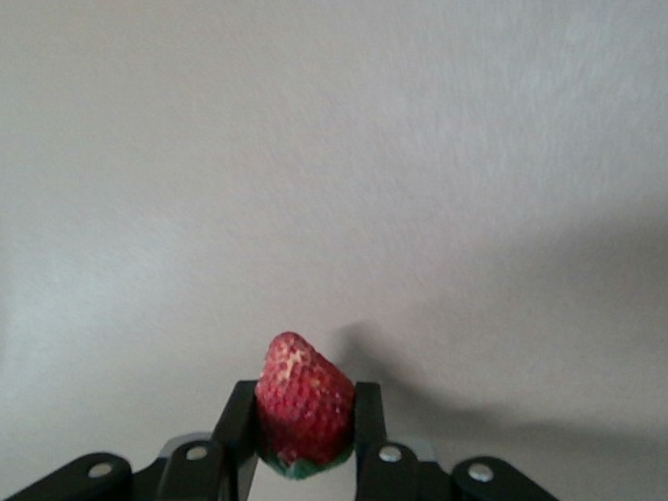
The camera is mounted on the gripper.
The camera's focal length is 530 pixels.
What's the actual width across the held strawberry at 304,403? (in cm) 2.6
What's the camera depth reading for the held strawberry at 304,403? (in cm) 13.9
